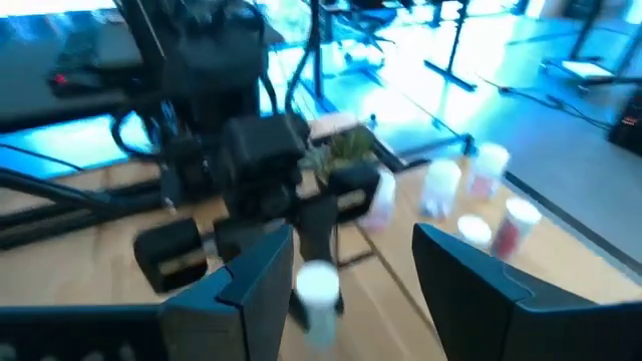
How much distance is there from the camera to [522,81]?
3005 mm

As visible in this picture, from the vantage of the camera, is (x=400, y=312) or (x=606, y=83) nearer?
(x=400, y=312)

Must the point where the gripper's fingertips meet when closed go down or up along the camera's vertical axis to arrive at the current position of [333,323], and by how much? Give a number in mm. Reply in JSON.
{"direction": "down", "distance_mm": 73}

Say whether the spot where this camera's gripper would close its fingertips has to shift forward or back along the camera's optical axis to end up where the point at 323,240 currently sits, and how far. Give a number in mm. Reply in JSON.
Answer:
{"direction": "forward", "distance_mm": 134}

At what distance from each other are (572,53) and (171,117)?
3.96 m

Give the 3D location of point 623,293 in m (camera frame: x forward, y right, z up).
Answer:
(0.290, 0.266, -0.101)

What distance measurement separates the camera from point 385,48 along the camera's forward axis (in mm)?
3596

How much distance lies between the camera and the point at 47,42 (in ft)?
3.30

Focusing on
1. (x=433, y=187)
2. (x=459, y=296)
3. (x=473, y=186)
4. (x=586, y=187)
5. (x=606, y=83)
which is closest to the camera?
(x=459, y=296)

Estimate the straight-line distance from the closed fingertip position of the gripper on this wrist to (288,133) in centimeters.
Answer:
13.4

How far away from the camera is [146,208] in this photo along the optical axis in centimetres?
56.5

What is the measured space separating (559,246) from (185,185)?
1.797 ft

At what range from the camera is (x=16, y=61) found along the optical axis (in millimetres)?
904

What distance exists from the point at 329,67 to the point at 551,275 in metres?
3.23

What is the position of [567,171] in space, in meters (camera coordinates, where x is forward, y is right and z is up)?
(2.000, 1.489, 0.055)

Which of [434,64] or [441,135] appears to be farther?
[434,64]

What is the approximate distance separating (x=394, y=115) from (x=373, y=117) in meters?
0.19

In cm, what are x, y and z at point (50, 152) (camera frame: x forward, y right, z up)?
(69.2, -59.7, 6.0)

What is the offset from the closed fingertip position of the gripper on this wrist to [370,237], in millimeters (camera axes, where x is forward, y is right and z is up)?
(232, 35, -40)

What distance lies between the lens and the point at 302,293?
191mm

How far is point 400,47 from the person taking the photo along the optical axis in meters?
3.62

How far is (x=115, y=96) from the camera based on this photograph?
0.78 metres

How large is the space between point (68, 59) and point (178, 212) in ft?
2.06

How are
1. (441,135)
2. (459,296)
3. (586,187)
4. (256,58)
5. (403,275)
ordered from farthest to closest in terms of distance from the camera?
1. (441,135)
2. (586,187)
3. (403,275)
4. (256,58)
5. (459,296)

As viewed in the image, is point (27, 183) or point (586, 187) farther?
point (586, 187)

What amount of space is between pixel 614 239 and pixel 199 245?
2057 mm

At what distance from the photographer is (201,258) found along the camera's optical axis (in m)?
0.23
